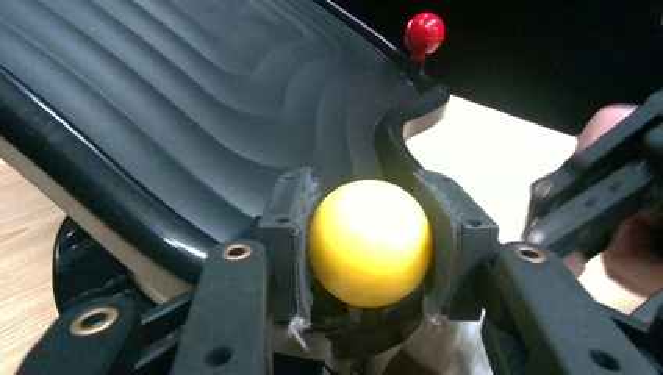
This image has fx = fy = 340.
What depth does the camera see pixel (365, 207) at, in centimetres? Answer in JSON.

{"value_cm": 8.8}

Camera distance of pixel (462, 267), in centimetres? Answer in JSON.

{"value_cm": 7.6}

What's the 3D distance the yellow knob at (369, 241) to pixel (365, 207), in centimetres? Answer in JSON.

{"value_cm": 1.0}

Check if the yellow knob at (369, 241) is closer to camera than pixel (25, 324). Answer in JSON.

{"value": true}

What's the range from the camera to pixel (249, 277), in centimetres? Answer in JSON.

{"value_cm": 6.4}

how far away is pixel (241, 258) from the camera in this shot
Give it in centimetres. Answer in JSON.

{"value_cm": 7.0}

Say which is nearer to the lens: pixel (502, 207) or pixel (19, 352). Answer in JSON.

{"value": "pixel (19, 352)"}

